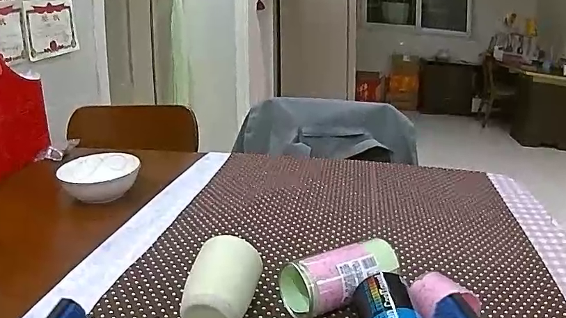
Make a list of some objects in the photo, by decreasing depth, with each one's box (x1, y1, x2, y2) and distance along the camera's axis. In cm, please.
- red box: [355, 71, 384, 102], 488.9 cm
- wooden chair: [480, 54, 517, 128], 396.2 cm
- wooden chair: [68, 105, 198, 152], 120.5 cm
- white bowl: [56, 153, 141, 204], 82.4 cm

